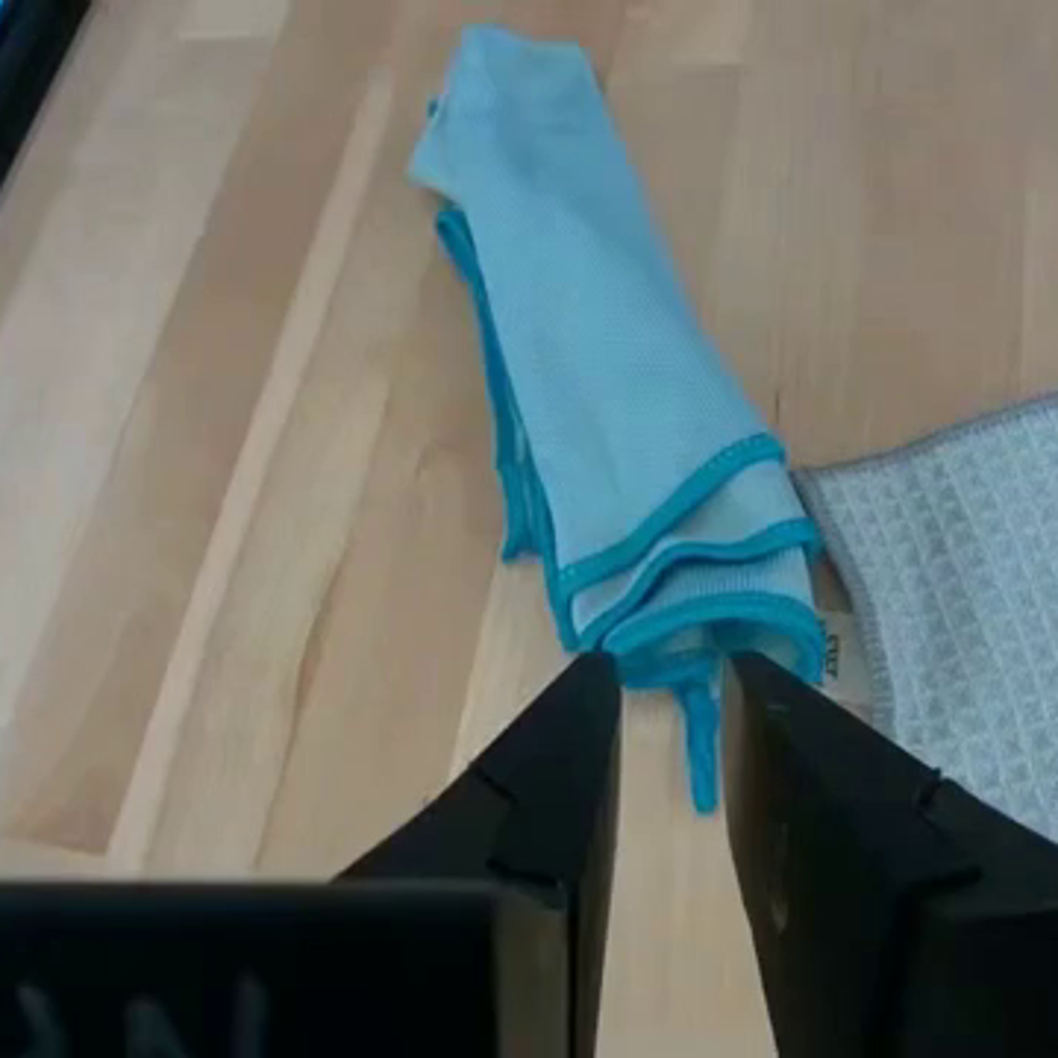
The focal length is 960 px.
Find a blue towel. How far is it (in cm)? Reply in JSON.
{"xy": [668, 530], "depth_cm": 23.7}
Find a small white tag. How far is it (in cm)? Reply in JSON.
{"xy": [844, 665], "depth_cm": 24.1}
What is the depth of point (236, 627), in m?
0.28
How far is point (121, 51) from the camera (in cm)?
38.8
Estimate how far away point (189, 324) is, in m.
0.33
